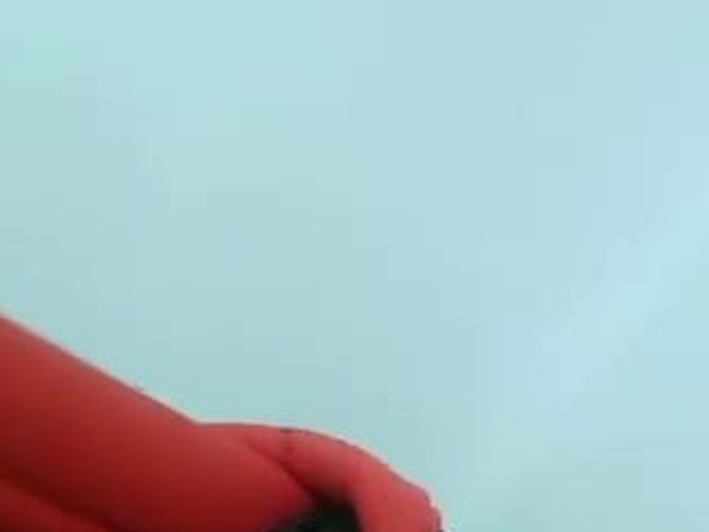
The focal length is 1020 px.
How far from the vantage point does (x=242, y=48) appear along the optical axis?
0.531 m

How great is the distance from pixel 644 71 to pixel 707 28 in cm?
3.7

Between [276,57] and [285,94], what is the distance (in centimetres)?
1.8

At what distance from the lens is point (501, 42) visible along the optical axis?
52.6 cm

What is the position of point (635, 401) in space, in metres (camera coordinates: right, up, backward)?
(0.155, -0.074, -0.553)

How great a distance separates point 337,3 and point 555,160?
0.137m

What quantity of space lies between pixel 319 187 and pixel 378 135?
4.2 cm

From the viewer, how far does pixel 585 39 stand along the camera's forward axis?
0.523m

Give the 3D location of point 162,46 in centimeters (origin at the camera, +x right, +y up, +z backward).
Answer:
(-9.4, 10.7, -52.9)

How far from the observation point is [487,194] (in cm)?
55.2

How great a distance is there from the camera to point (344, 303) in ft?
1.870

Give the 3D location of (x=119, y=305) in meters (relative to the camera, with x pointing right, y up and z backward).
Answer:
(-0.127, -0.022, -0.569)

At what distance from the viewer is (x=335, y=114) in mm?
544

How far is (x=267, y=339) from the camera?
57.6 cm

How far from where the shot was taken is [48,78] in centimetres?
53.3

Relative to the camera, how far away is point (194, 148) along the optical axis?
0.545 m

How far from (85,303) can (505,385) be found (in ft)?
0.773

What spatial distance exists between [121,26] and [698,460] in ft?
1.213
